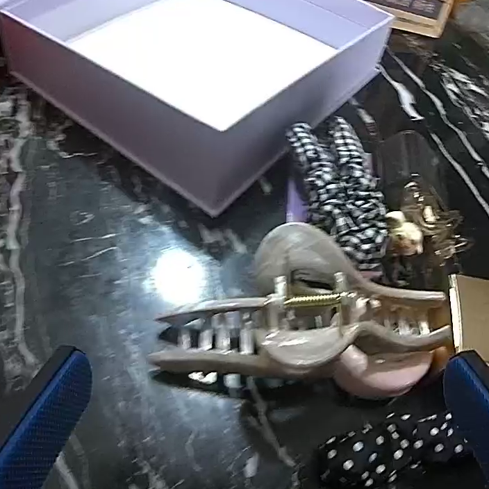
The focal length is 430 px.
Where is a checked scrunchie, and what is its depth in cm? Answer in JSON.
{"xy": [342, 188], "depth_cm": 20.3}
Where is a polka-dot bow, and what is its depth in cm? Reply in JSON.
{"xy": [391, 449], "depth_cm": 15.0}
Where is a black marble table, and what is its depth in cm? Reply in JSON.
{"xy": [127, 487], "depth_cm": 14.4}
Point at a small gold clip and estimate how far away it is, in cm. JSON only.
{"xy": [408, 233], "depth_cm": 19.2}
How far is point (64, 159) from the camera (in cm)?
24.0
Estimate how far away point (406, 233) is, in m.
0.192
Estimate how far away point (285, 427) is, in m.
0.170
